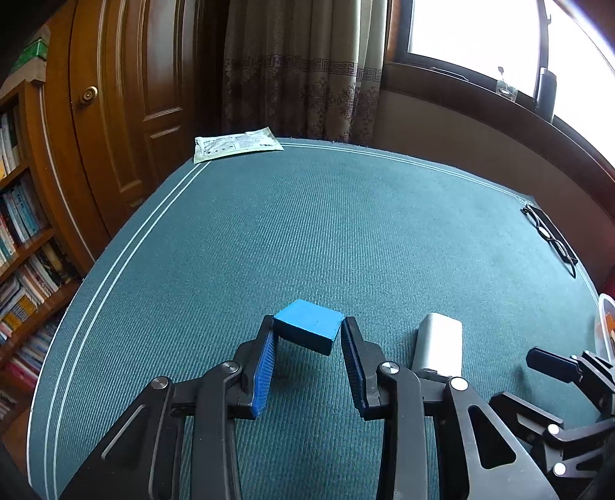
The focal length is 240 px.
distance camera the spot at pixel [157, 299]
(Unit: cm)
15.1 centimetres

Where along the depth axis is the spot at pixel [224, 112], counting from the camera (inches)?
29.6 inches

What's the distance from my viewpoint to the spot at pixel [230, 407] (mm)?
65 millimetres

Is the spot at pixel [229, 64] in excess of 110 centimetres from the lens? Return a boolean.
false

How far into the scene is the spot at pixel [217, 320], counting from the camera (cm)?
14.6 centimetres

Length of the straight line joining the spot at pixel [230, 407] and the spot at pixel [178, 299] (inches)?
4.5 inches

